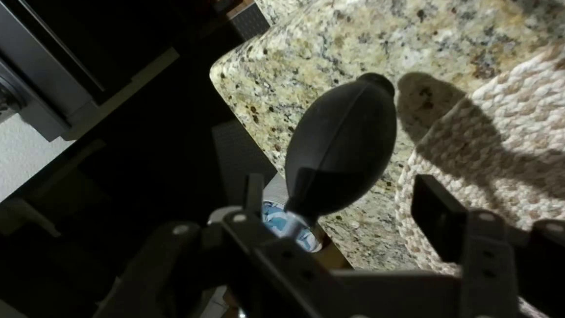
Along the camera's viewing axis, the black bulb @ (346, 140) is 164 mm out.
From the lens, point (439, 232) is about 140 mm away.
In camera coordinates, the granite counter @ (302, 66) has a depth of 269 mm.
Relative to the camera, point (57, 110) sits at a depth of 1070 mm.
